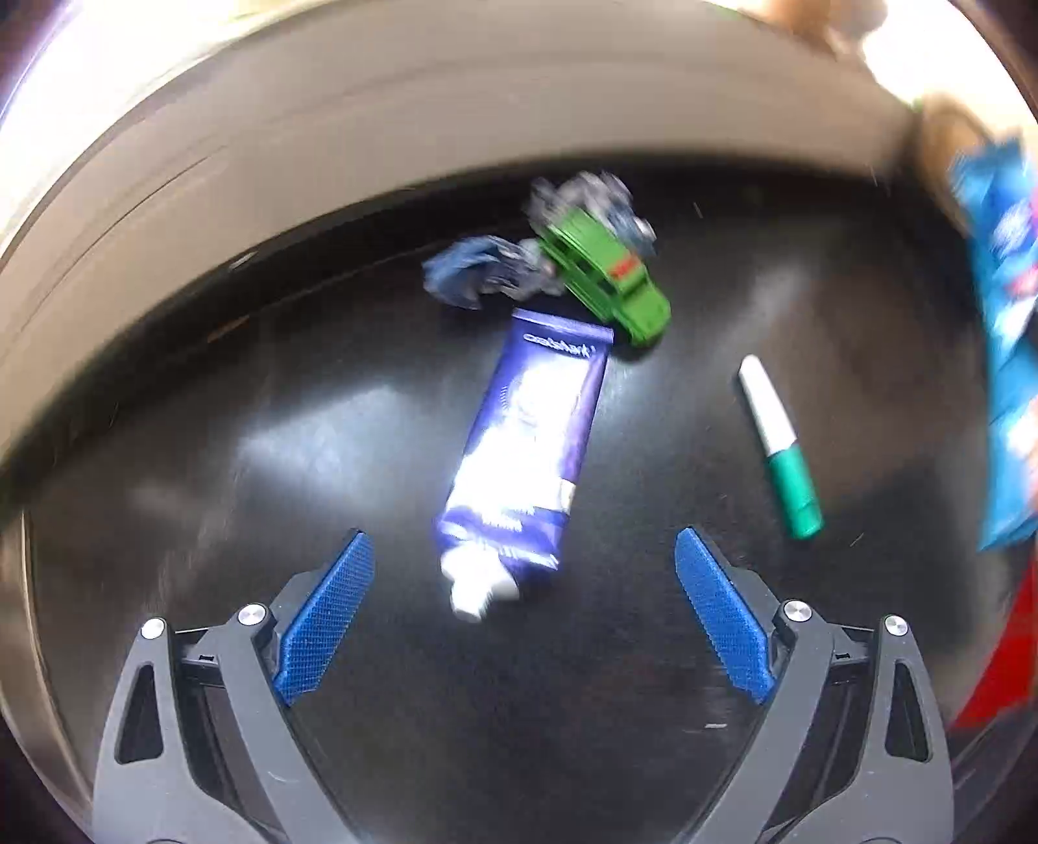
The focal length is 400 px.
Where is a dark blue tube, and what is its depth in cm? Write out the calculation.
Location: (526, 448)
Edges: (463, 455), (576, 483)
Apparent size = sqrt((576 - 463)**2 + (483 - 455)**2) = 116 px
Physical size ~ 5.0 cm
Depth = focal length * physical size / apparent size = 400 * 5.0 / 116 = 17.2 cm
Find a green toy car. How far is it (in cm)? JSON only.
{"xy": [604, 280], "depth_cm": 19.0}
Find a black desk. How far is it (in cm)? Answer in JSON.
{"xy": [616, 671], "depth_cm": 14.9}
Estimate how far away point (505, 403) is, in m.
0.18
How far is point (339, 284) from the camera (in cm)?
23.3
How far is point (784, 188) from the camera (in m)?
0.28
